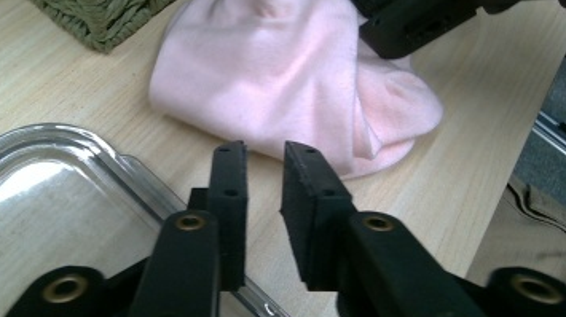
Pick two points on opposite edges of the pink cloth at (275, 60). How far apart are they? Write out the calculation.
True span ~ 12.3 cm
Edge pixels: (170, 25), (440, 116)
Span in the image = sqrt((440 - 170)**2 + (116 - 25)**2) = 285 px
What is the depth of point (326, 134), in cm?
12.7
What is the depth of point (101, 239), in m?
0.123
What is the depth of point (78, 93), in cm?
14.1
